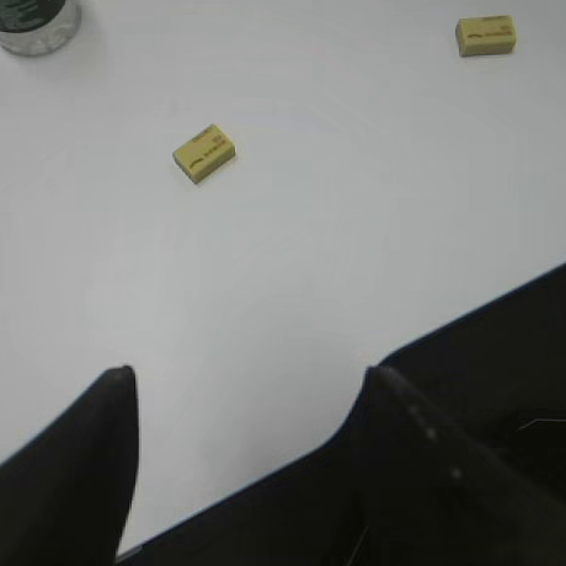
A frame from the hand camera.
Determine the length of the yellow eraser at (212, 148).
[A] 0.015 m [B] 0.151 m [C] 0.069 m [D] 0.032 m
D
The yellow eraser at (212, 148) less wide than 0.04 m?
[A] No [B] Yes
B
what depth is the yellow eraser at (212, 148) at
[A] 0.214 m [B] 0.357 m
B
